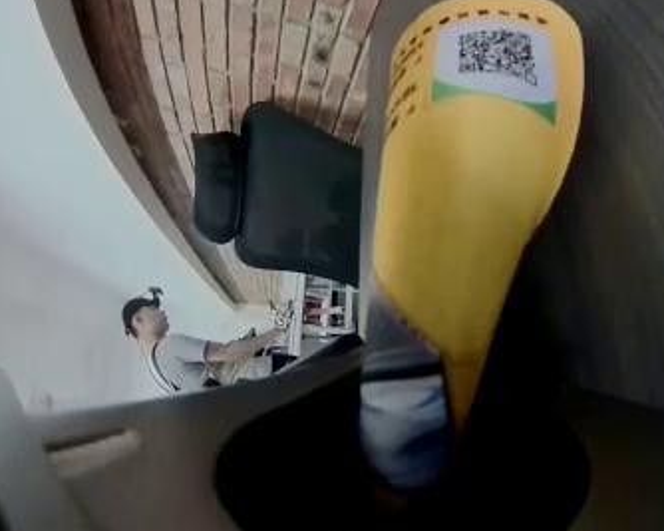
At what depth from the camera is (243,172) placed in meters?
0.843

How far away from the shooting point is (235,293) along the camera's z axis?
3650 mm

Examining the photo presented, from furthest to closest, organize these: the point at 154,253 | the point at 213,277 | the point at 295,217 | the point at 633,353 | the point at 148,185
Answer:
the point at 213,277 → the point at 154,253 → the point at 148,185 → the point at 295,217 → the point at 633,353

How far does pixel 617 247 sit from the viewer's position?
2.26 inches

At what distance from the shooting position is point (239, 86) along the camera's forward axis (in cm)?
69.2

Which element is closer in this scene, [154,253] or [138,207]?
[138,207]

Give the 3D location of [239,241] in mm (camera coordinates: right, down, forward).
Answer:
(-300, -72, 993)

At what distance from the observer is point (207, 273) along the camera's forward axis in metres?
2.470

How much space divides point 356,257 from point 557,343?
2.818 feet

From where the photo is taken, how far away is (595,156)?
0.204 feet

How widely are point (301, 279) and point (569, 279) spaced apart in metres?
1.590

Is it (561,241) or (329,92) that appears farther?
(329,92)

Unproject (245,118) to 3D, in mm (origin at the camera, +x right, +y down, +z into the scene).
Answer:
(-240, -370, 735)

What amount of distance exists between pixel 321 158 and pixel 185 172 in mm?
671

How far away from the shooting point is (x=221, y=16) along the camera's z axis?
504mm

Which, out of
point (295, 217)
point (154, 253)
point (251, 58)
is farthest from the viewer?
point (154, 253)

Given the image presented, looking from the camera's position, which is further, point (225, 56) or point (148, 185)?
point (148, 185)

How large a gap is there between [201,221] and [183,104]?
34.7 centimetres

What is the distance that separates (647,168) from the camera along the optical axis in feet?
0.152

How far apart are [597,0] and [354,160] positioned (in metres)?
0.707

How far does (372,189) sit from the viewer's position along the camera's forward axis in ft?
1.090

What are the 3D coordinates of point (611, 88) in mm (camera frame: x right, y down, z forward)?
(80, -50, 53)

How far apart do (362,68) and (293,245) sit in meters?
0.551
